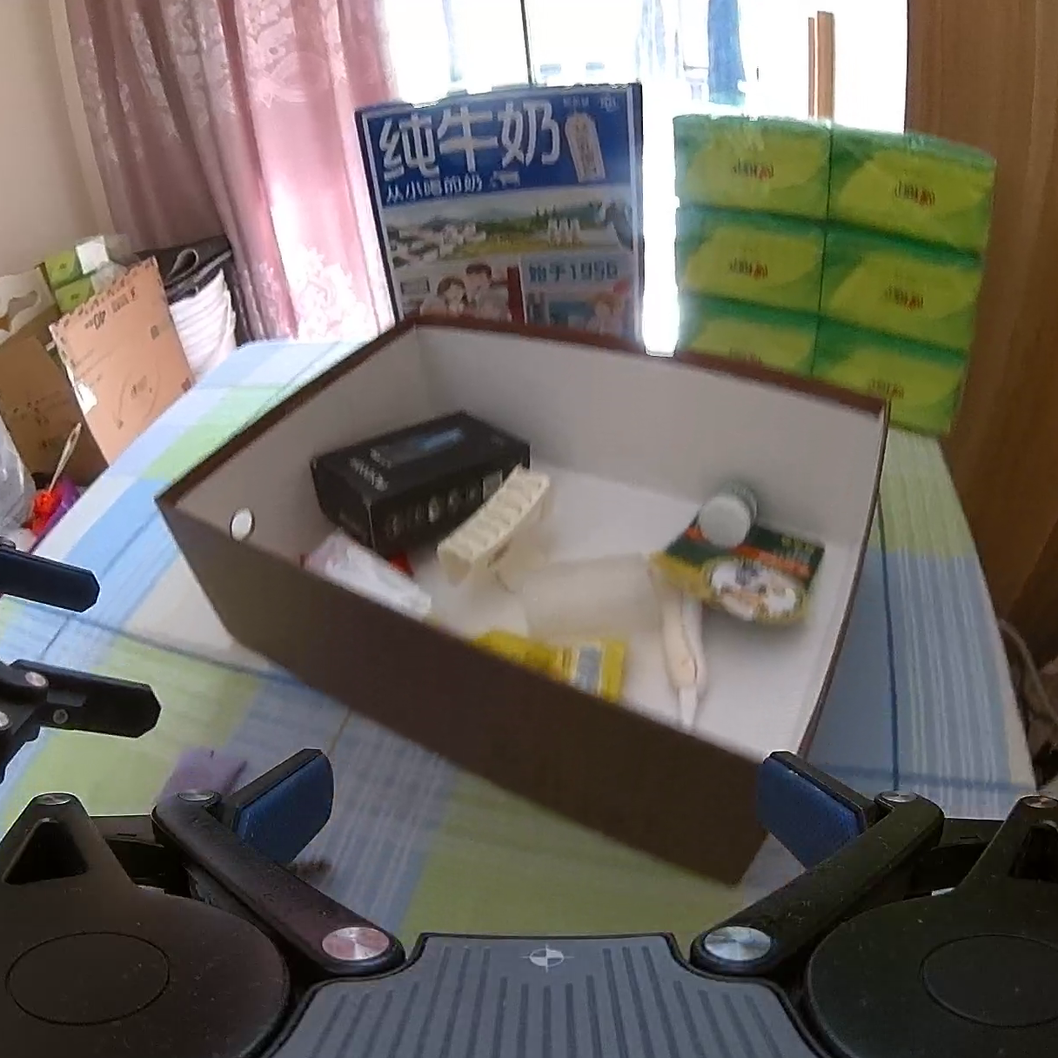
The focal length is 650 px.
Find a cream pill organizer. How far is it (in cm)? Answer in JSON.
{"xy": [494, 525], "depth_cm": 38.8}
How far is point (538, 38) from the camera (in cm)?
114.6
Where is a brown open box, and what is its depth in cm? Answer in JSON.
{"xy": [459, 694], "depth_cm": 26.1}
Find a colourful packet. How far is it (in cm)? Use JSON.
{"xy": [746, 576], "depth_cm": 37.6}
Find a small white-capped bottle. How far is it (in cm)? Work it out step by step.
Pixel: (725, 510)
Opposite edges: (711, 497), (748, 534)
Size in the image = √((748 − 711)² + (534 − 497)²) = 52 px
True size ≈ 3.3 cm
Depth = focal length × true size ÷ size in the image = 650 × 3.3 ÷ 52 = 41.2 cm
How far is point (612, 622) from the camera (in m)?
0.369
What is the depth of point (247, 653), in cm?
39.5
